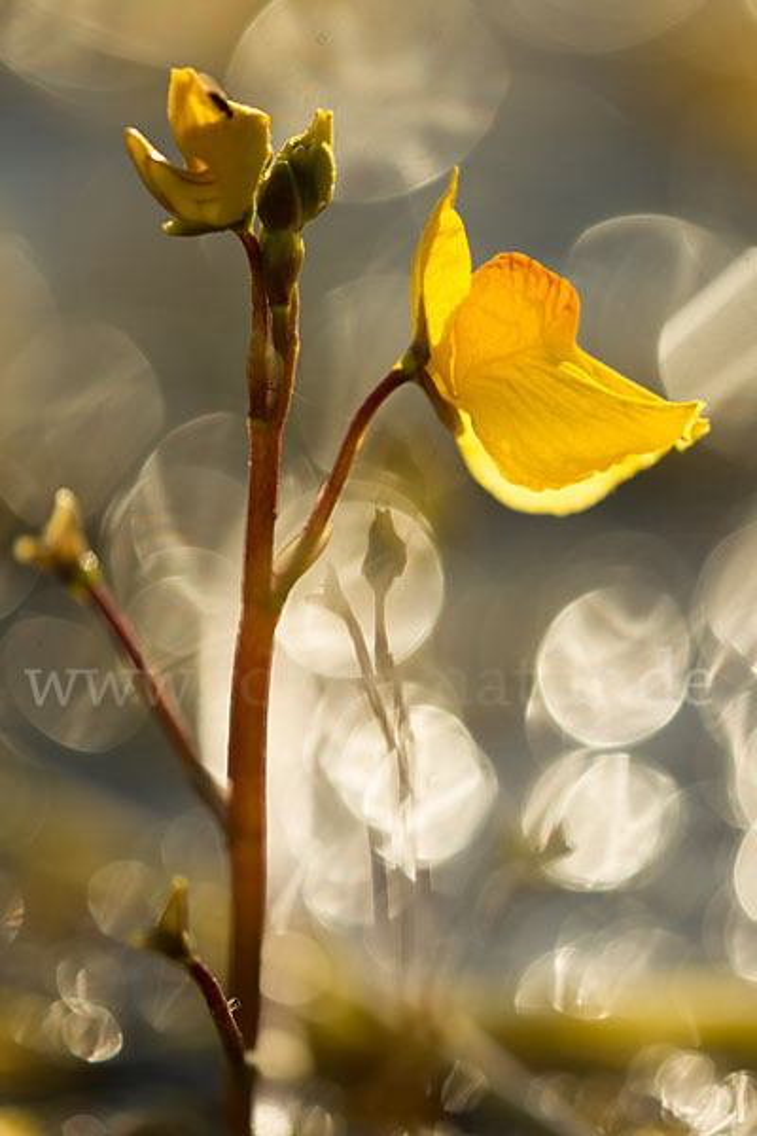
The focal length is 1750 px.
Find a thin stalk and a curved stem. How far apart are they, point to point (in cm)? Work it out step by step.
Thin stalk: pixel (258, 654), depth ~ 7.7 cm
Curved stem: pixel (161, 703), depth ~ 7.5 cm
Gap in the image plane ~ 0.4 cm
Depth gap = 7.7 - 7.5 = 0.2 cm
Distance = sqrt(gap in the image plane**2 + depth gap**2) = sqrt(0.4**2 + 0.2**2) = 0.4 cm
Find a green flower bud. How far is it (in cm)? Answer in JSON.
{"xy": [299, 178], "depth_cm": 7.4}
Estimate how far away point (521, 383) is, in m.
0.082
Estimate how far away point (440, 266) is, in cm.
7.9
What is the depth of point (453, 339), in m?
0.080
